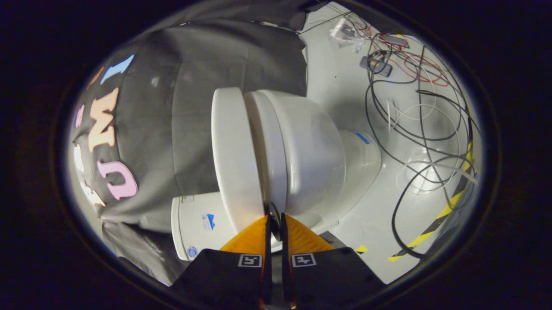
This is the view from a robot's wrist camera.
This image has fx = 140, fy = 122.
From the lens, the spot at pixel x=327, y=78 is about 486 millimetres away.
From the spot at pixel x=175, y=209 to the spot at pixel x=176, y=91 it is 576 millimetres.
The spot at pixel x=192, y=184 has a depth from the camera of 618 millimetres.
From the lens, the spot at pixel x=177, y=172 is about 564 millimetres away.
